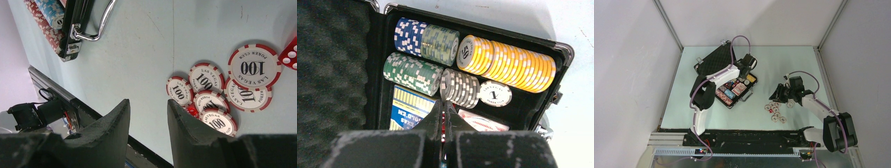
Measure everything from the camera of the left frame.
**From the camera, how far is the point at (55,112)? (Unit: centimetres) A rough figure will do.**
Roughly 52 centimeters.

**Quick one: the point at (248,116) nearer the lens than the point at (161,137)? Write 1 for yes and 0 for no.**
1

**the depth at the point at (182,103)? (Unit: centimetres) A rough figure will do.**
I'd say 22 centimeters.

